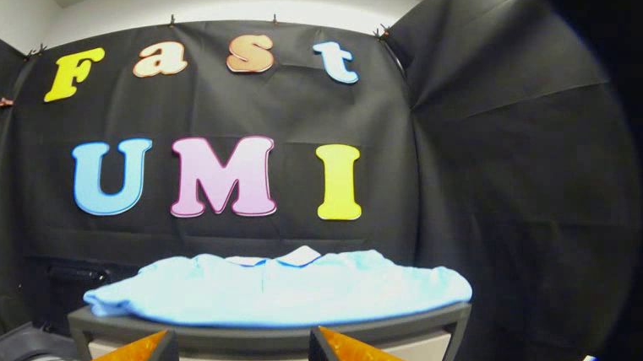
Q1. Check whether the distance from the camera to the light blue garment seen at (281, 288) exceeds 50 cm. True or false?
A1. false

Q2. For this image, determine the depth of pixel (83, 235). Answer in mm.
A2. around 873 mm

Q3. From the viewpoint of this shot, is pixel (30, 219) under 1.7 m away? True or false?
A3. true

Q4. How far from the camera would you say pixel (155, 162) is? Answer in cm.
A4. around 105.5 cm

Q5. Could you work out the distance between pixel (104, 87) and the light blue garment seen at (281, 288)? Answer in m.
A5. around 1.469 m

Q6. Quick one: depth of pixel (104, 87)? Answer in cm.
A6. around 102.1 cm

